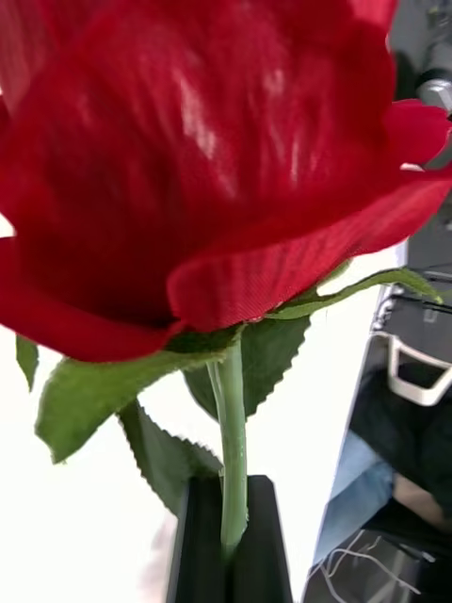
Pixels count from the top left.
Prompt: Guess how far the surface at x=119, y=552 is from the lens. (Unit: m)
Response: 0.255

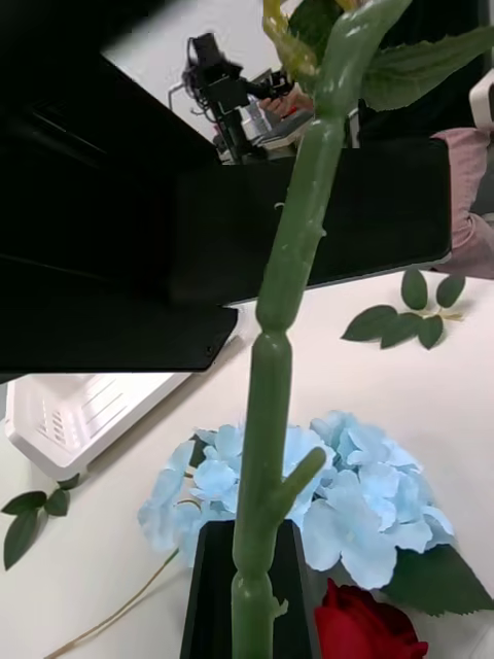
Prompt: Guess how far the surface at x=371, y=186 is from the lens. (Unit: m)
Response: 0.087

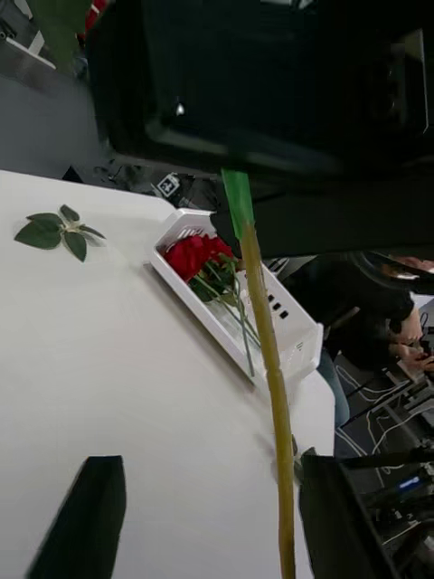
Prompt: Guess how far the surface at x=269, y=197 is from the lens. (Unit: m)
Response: 0.109

